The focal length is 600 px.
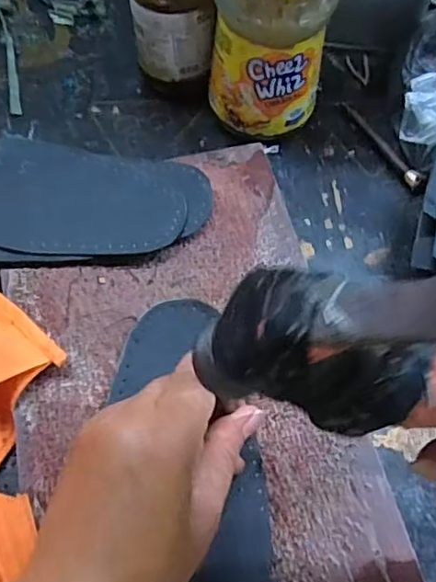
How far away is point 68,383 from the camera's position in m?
0.335

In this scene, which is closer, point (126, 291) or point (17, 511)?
point (17, 511)

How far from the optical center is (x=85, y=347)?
0.344 m

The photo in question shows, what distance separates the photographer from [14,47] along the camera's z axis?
0.481 metres

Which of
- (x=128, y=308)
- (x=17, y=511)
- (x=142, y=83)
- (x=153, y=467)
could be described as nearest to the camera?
(x=153, y=467)

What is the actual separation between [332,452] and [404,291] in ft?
0.632

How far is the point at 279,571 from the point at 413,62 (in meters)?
0.352

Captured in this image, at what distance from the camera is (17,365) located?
326mm

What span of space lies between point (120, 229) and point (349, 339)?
0.244m

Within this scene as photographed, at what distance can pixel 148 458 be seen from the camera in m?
0.241

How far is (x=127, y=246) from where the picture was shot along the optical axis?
368mm

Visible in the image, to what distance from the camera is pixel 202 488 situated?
0.867 feet

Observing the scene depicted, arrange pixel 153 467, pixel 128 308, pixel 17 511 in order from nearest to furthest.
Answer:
pixel 153 467
pixel 17 511
pixel 128 308

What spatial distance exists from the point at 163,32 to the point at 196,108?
68mm

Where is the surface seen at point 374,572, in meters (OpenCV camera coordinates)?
(0.075, 0.134, 0.295)

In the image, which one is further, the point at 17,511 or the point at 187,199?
the point at 187,199

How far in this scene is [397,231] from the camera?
41.1 cm

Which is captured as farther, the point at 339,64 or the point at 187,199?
the point at 339,64

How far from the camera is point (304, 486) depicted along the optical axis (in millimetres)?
312

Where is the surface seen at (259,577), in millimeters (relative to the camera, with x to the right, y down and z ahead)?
(20, 135, 292)

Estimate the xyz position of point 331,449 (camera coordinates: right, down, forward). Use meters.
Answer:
(0.060, 0.083, 0.322)

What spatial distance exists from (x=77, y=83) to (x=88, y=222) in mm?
152

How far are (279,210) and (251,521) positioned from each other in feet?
0.622
